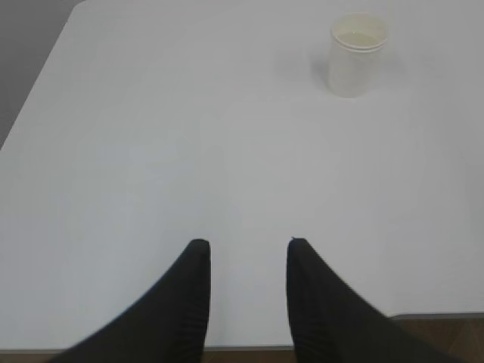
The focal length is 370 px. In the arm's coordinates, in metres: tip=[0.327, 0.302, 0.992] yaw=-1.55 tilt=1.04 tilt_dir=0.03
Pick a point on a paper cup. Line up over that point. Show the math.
Paper cup: pixel (357, 55)
Going straight down, the gripper lands: below the picture
Offset right in the picture ≈ 0.129 m
Offset up in the picture ≈ 0.334 m
Picture right, in the arm's axes = (cos(yaw), sin(yaw)) = (cos(-1.55), sin(-1.55)) = (0.021, -1.000)
Picture up, in the arm's axes = (-sin(yaw), cos(yaw)) = (1.000, 0.021)
Move = offset right × picture right + offset up × picture up = 0.129 × (0.021, -1.000) + 0.334 × (1.000, 0.021) = (0.337, -0.122) m
Target = tip + move = (0.327, 0.302) + (0.337, -0.122) = (0.664, 0.180) m
Distance to move = √(0.337² + (-0.122)²) = 0.358 m
Already lined up (within 0.02 m)? 0.358 ≥ 0.02, so no
